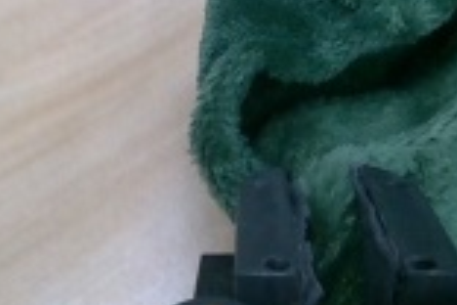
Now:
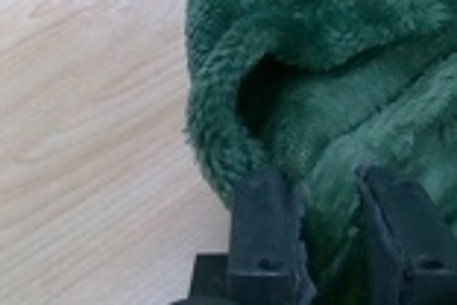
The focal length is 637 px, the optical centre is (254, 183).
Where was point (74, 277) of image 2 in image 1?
[14, 251]
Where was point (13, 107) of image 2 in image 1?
out of view
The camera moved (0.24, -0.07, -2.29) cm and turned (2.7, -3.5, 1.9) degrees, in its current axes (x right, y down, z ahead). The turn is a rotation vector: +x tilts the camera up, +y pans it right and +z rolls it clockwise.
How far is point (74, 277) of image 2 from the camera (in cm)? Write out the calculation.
In image 1: (14, 251)
Lens distortion: small
With the camera's turn undone = (14, 251) rotated by (-2.7, 3.5, -1.9) degrees = (59, 287)
Disparity in x = 59 − 74 = -15 px
Pixels from centre = 59 − 254 = -195 px
Depth = (focal length × move right − pixels from centre × move ahead) ÷ disparity = (637 × 0.24 − (-195) × (-2.29)) ÷ (-15) = (152.88 − 446.55) ÷ (-15) = -293.67 ÷ (-15) = 19.6 cm
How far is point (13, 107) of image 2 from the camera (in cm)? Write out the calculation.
In image 1: out of view, so can't triangulate
Estimated depth ≈ 22.1 cm
